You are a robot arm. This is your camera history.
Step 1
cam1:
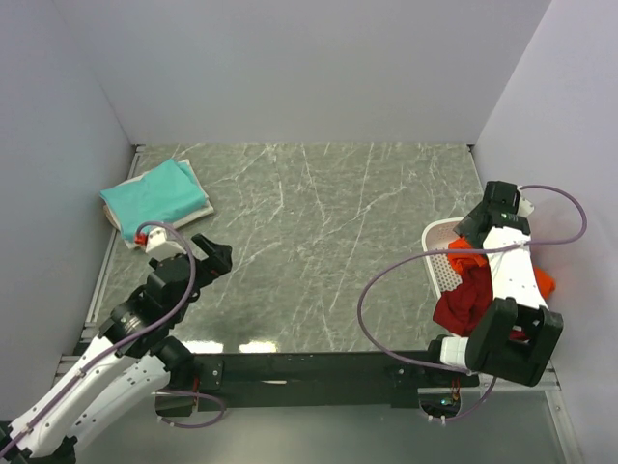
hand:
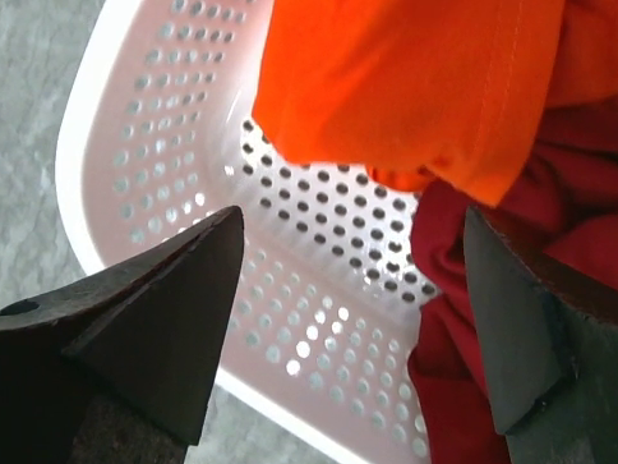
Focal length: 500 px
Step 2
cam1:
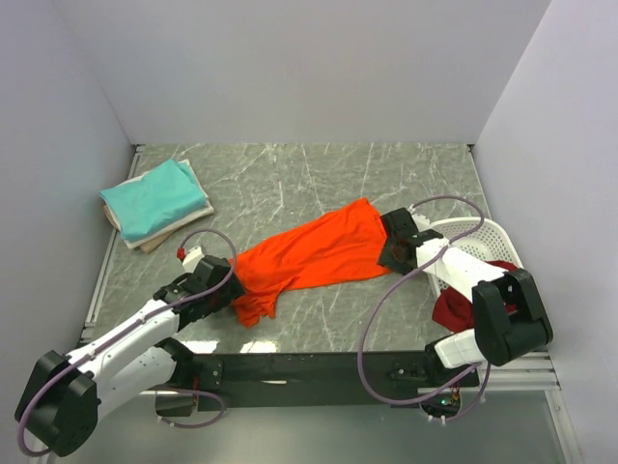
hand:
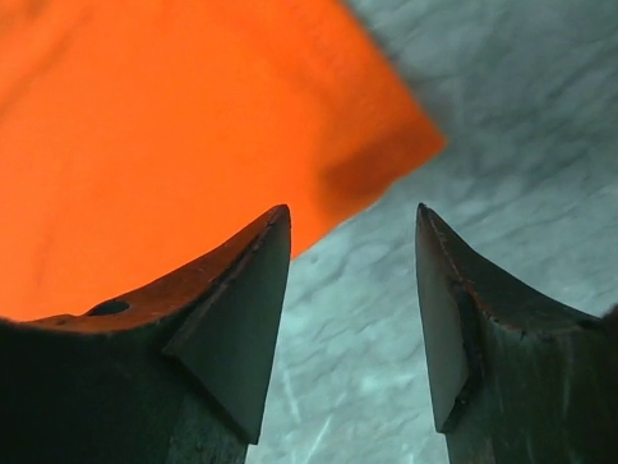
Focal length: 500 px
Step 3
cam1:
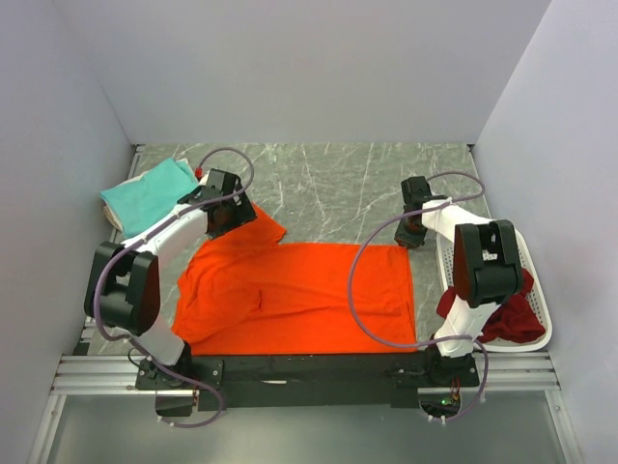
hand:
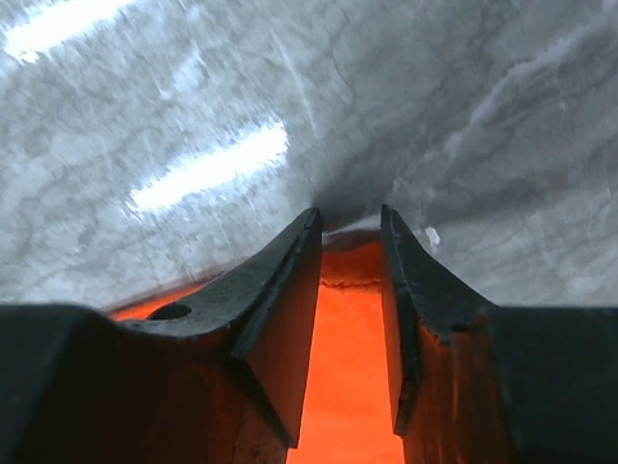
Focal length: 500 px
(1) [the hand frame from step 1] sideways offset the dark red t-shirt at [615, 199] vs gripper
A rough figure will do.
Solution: right: 9 centimetres
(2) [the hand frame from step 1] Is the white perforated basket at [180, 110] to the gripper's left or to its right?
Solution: left
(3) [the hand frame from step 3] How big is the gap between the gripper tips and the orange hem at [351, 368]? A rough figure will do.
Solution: 7 centimetres
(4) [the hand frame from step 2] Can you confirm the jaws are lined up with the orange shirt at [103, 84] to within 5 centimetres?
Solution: nope
